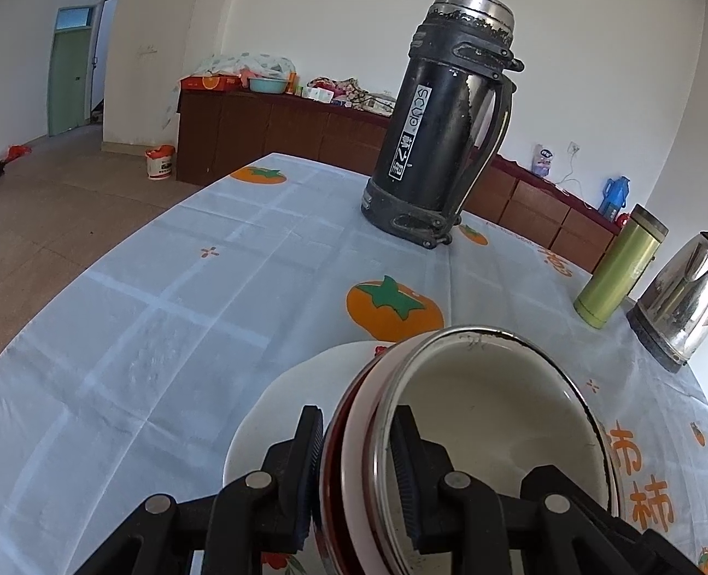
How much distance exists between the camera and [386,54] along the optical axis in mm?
1980

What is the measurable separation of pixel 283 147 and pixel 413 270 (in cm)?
206.8

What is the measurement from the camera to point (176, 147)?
241.7 cm

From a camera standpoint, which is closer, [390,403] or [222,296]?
[390,403]

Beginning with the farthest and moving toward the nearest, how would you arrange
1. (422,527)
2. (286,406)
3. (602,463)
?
(286,406)
(602,463)
(422,527)

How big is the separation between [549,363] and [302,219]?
1.088 ft

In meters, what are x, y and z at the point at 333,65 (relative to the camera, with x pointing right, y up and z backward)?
(-0.146, 1.663, -2.101)

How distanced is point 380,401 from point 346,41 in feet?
8.659

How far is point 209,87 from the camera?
1922 millimetres

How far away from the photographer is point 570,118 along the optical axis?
183.0 centimetres

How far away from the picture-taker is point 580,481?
9.7cm

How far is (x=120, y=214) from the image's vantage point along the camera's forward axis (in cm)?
184.8

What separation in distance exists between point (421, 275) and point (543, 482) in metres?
0.276

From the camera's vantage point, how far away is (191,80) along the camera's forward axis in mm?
1886

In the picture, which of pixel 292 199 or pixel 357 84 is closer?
pixel 292 199

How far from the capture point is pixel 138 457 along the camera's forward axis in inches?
5.39

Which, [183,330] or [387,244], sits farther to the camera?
[387,244]

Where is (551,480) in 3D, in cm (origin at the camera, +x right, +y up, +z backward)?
(7.5, -7.0, -9.5)

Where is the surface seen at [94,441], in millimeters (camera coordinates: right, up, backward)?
(-148, -81, -133)

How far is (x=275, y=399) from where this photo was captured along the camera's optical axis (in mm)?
146

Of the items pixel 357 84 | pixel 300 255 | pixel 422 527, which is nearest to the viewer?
pixel 422 527

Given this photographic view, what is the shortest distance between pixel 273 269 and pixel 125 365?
0.515ft

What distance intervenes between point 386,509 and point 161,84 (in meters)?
3.506
